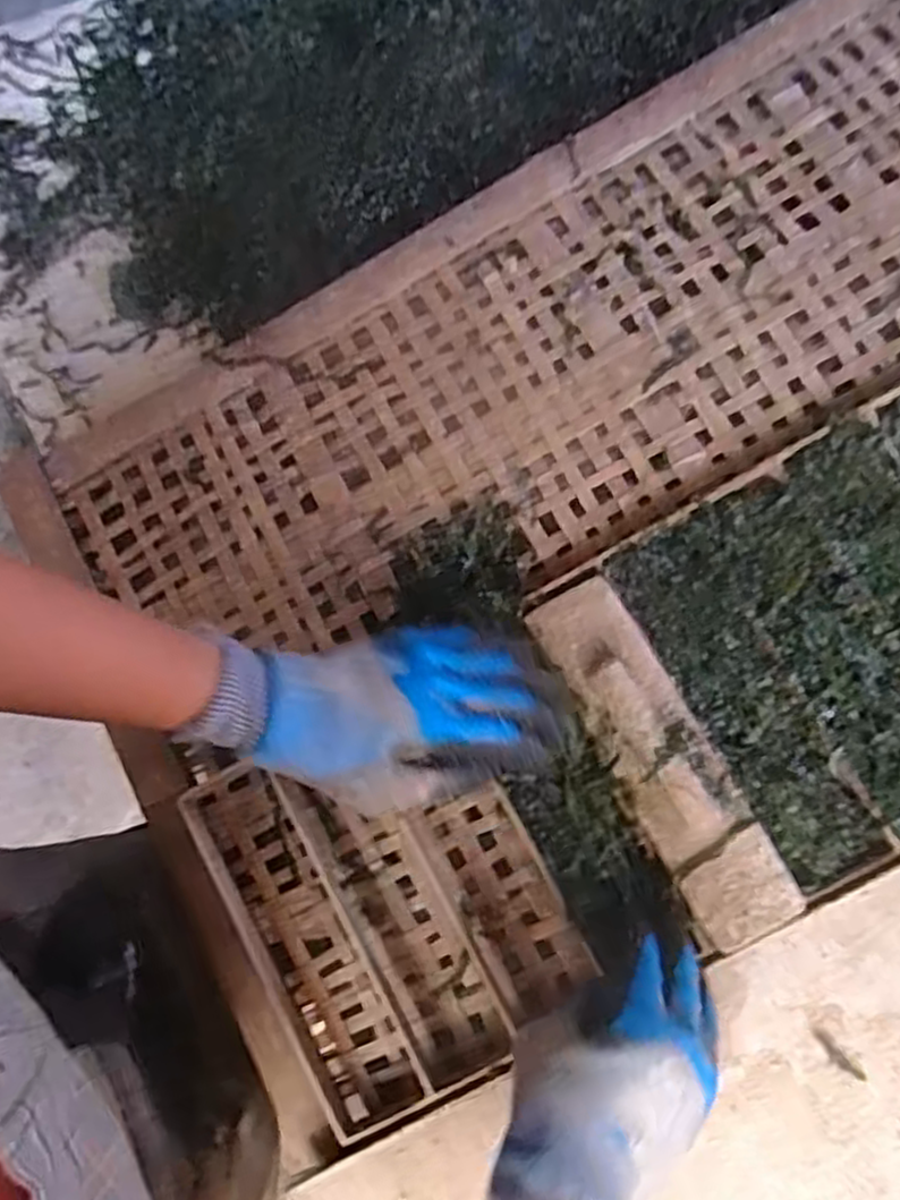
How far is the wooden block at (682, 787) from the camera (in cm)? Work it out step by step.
Edge pixels: (569, 588), (764, 937)
True size ≈ 22.4 cm
Apparent size = √((764 − 569)² + (937 − 588)²) = 400 px
Focal length ≈ 850 px
Distance from the camera = focal length × true size ÷ apparent size = 850 × 22.4 ÷ 400 = 47.6 cm
